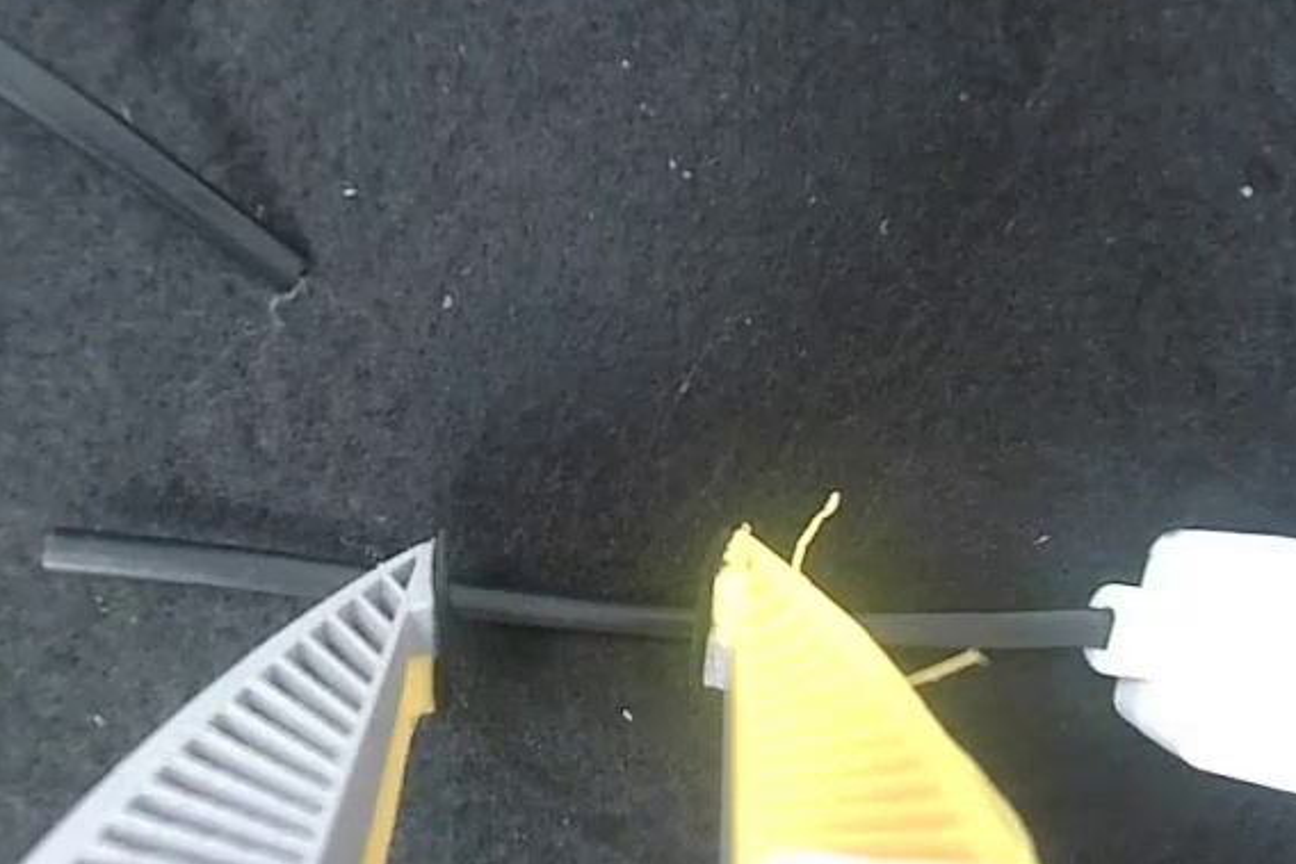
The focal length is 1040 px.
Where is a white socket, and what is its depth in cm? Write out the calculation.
Position in the image: (1219, 664)
Edge pixels: (1195, 530), (1195, 767)
Size in pixels = 767 - 530 = 237 px
Actual size ≈ 3.0 cm
Depth = focal length · actual size / size in pixels = 1040 · 3.0 / 237 = 13.2 cm
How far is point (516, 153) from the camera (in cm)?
13.3
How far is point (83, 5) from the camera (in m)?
0.127
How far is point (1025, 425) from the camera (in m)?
0.143
